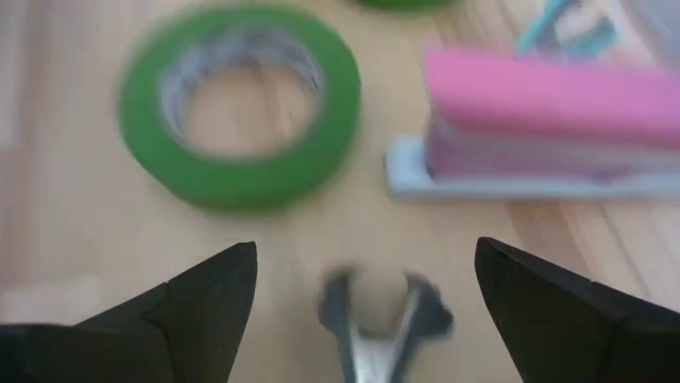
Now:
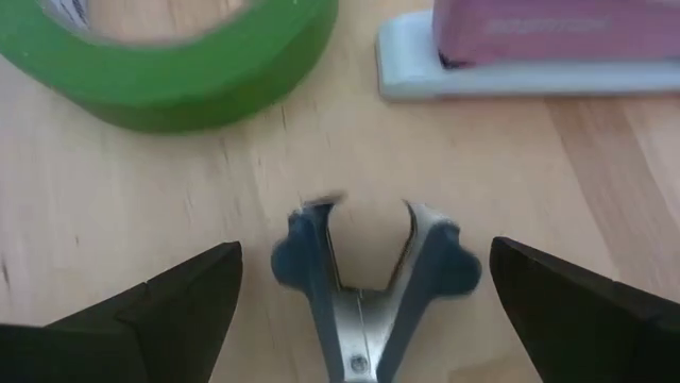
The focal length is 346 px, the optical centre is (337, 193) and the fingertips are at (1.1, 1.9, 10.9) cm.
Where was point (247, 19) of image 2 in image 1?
[298, 147]
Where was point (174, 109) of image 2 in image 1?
[244, 200]
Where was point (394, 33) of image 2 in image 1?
[398, 153]
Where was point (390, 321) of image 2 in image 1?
[393, 355]
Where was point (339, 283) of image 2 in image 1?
[358, 326]
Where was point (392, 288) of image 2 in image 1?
[395, 331]
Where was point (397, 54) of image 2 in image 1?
[400, 168]
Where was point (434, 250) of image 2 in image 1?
[424, 305]
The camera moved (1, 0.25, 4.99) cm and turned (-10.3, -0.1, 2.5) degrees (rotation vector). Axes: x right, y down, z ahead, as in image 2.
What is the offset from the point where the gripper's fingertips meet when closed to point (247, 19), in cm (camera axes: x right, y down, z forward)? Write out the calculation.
In image 1: (298, 147)
Lens distortion: small
Corrected for the turn = (298, 147) rotated by (10.3, 0.1, -2.5) degrees = (294, 83)
Disparity in y = 83 − 19 = 64 px
Pixels from centre = 83 − 193 = -110 px
Depth = (focal length × move down − pixels from centre × move ahead) / disparity = (346 × 0.25 − (-110) × 4.99) / 64 = (86.5 − (-548.9)) / 64 = 635.4 / 64 = 9.9 cm
Right of the camera = (x − centre x) × depth / focal length = (247 − 337) × 9.9 / 346 = -2.6 cm
Down from the camera = (y − centre y) × depth / focal length = (19 − 193) × 9.9 / 346 = -5.0 cm
Offset = (right, down, depth) − fingertips = (-2.6, -5.0, 9.9) − (1.1, 1.9, 10.9) = (-3.7, -6.9, -1.0) cm
Would the fingertips close on that exact spot? no
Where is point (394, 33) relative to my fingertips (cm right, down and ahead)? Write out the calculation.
In image 1: (398, 153)
Lens distortion: small
Corrected for the turn = (398, 153) rotated by (10.3, 0.1, -2.5) degrees = (398, 85)
Disparity in y = 85 − 33 = 52 px
Pixels from centre = 85 − 193 = -108 px
Depth = (focal length × move down − pixels from centre × move ahead) / disparity = (346 × 0.25 − (-108) × 4.99) / 52 = (86.5 − (-538.92)) / 52 = 625.42 / 52 = 12.0 cm
Right of the camera = (x − centre x) × depth / focal length = (394 − 337) × 12.0 / 346 = 2.0 cm
Down from the camera = (y − centre y) × depth / focal length = (33 − 193) × 12.0 / 346 = -5.5 cm
Offset = (right, down, depth) − fingertips = (2.0, -5.5, 12.0) − (1.1, 1.9, 10.9) = (0.9, -7.4, 1.1) cm
Would the fingertips close on that exact spot? no
